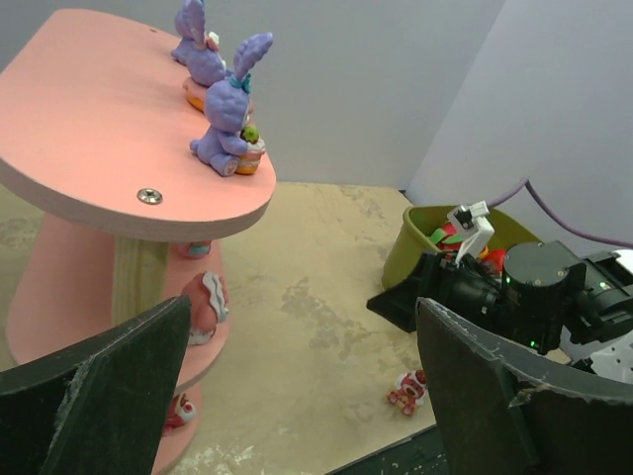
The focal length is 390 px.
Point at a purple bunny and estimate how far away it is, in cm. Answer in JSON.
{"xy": [221, 148], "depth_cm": 25.7}
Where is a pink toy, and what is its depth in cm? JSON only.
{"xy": [409, 395], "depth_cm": 59.4}
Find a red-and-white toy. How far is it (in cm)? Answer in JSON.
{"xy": [181, 413], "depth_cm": 42.5}
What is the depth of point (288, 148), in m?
1.000
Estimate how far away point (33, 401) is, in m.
0.066
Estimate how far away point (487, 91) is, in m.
1.063
